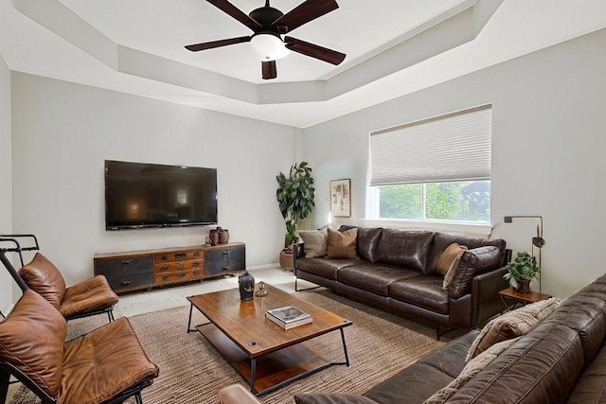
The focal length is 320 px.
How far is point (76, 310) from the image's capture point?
2580 millimetres

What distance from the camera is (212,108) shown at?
5270mm

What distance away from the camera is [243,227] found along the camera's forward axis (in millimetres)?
5777

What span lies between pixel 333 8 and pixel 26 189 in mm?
4109

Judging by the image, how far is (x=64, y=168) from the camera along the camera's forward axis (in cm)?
415

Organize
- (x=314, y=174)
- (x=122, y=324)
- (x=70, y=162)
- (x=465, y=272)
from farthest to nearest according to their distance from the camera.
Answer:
(x=314, y=174), (x=70, y=162), (x=465, y=272), (x=122, y=324)

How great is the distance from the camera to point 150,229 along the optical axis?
4.81 meters

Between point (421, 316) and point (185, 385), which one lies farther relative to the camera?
point (421, 316)

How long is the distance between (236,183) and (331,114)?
207 cm

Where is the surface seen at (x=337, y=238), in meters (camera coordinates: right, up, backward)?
(0.49, -0.53, -4.55)

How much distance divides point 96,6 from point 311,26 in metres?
2.04

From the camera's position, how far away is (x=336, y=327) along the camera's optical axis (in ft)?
7.60

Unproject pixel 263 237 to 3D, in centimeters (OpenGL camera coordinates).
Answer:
(-74, -68, -605)

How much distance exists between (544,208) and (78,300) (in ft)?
14.8

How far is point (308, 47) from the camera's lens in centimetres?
289

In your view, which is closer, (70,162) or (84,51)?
(84,51)

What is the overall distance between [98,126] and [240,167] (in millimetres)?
2220

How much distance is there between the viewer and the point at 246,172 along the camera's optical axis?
5.82 meters

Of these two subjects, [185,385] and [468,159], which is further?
[468,159]

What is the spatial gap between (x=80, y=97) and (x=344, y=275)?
4.16m

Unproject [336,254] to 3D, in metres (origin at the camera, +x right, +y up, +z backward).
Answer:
(0.47, -0.74, -4.48)

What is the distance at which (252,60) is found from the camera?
409 cm

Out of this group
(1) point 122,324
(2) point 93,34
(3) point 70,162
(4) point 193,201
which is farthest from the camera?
(4) point 193,201
